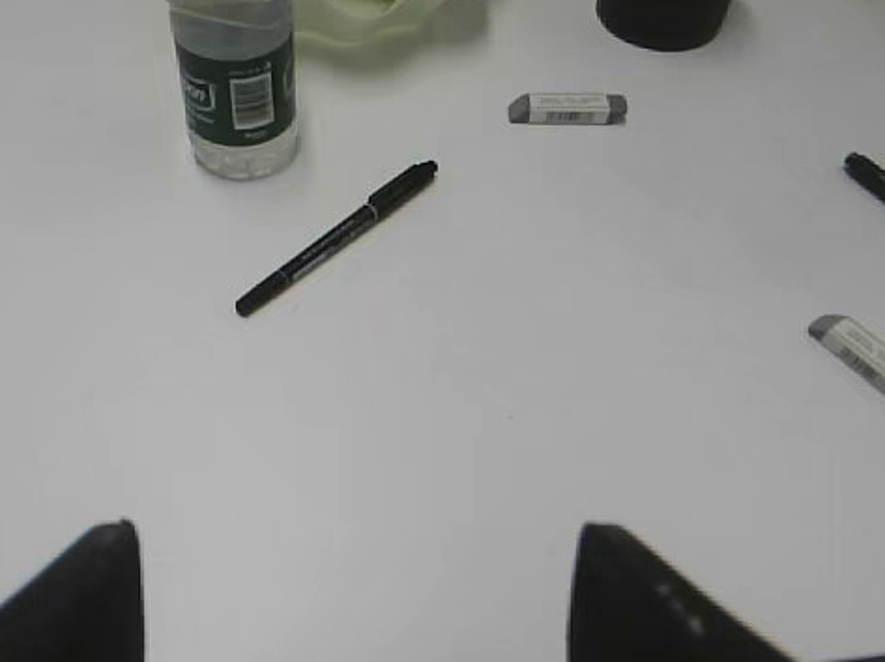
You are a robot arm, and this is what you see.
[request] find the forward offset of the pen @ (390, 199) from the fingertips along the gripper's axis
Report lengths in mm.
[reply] 375 mm.
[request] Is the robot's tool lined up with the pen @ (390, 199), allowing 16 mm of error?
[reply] No.
